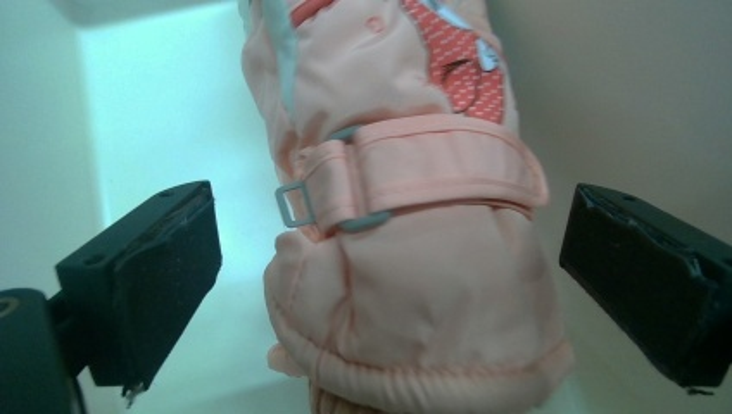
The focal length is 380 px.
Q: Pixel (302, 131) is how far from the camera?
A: 96 mm.
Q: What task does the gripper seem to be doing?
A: Picking up or placing a glove
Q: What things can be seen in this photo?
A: A pale pink padded glove with a strap and a red patterned patch, two black gripper jaws, and a pale surface behind them.
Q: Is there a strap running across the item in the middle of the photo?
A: Yes, a strap runs across it.
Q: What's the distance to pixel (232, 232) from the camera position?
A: 180 mm.
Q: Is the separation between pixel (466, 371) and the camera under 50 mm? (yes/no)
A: No.
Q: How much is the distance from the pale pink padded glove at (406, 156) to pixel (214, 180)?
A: 128 mm.
